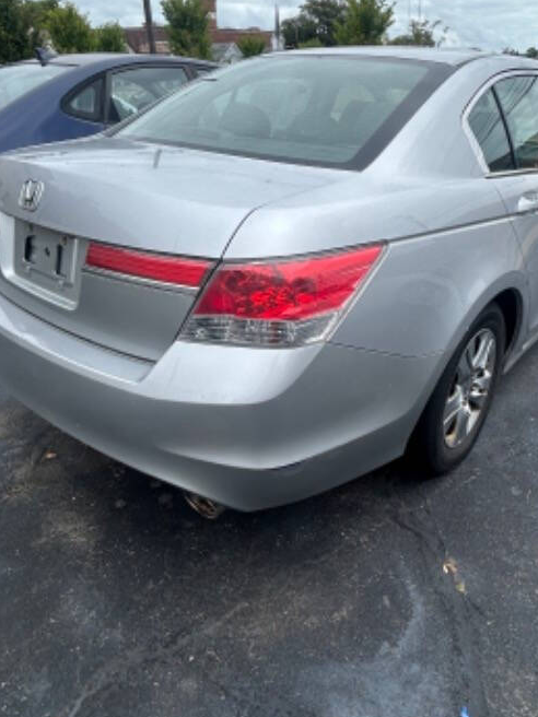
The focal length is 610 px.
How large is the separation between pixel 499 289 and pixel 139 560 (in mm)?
1604

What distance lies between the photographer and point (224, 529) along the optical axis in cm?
224

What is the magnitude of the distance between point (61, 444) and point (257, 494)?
1.38 meters

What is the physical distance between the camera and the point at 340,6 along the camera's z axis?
65640 millimetres

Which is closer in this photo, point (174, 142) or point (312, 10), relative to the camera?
point (174, 142)

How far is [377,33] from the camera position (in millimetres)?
22912

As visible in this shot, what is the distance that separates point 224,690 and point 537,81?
9.56 ft

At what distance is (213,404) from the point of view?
1515 mm

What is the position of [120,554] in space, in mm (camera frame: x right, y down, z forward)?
(-498, 660, 2145)

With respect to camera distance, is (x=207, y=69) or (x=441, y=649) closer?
(x=441, y=649)

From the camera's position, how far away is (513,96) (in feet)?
8.39

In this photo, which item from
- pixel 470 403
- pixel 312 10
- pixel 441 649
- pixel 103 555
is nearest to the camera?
pixel 441 649

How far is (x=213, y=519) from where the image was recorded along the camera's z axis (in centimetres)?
228

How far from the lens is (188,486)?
1699 millimetres

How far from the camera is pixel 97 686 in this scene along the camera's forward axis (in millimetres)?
1723

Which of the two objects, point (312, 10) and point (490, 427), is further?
point (312, 10)

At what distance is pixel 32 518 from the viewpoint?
233 centimetres

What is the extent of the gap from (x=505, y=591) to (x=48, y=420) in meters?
1.58

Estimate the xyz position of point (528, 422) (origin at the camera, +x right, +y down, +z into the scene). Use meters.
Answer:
(1.26, 0.31, 2.91)

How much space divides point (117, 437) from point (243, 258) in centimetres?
66

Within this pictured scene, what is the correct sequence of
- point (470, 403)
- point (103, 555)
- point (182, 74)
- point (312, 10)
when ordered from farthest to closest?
1. point (312, 10)
2. point (182, 74)
3. point (470, 403)
4. point (103, 555)

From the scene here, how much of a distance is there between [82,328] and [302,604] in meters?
1.08

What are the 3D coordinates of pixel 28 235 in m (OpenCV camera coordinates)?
(-0.77, -0.40, 1.98)
